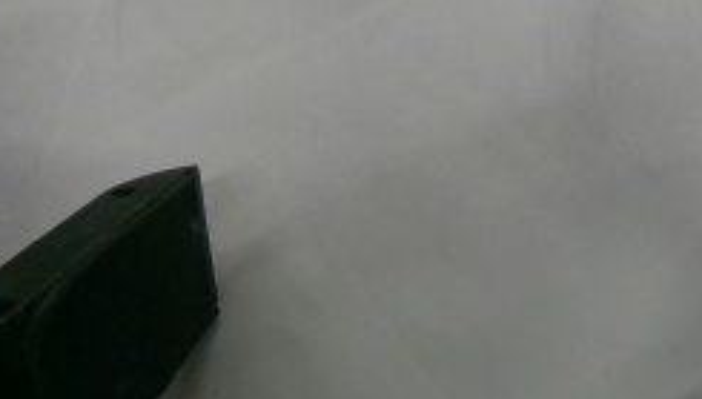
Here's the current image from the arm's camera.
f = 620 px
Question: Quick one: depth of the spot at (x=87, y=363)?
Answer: 7 cm

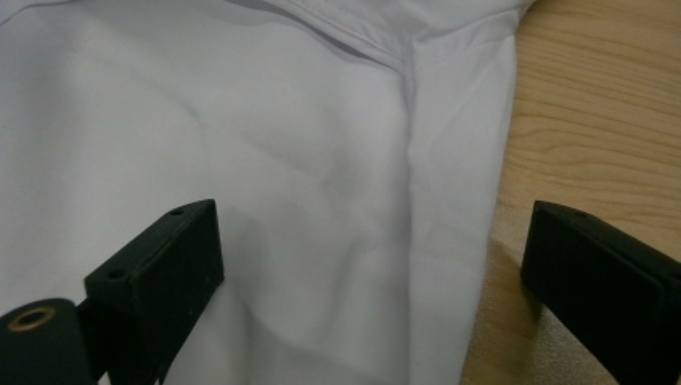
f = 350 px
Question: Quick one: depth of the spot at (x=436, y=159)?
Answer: 10 cm

